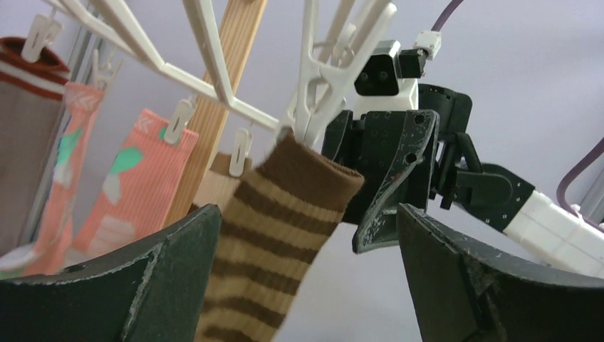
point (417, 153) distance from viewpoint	22cm
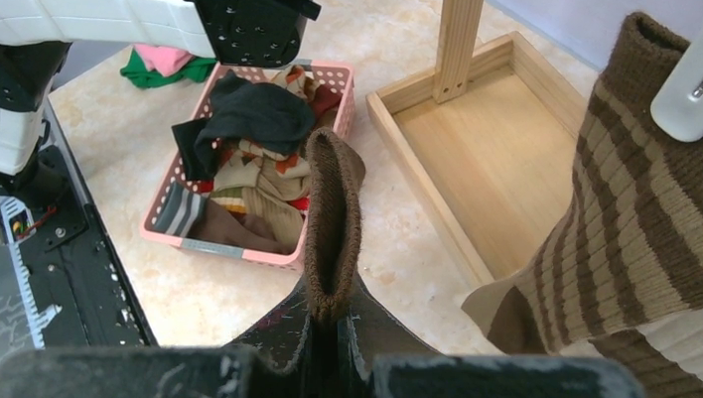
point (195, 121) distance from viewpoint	56cm
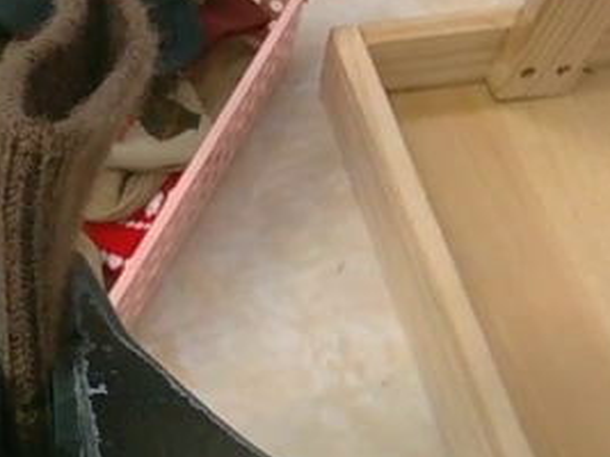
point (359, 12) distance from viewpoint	65cm
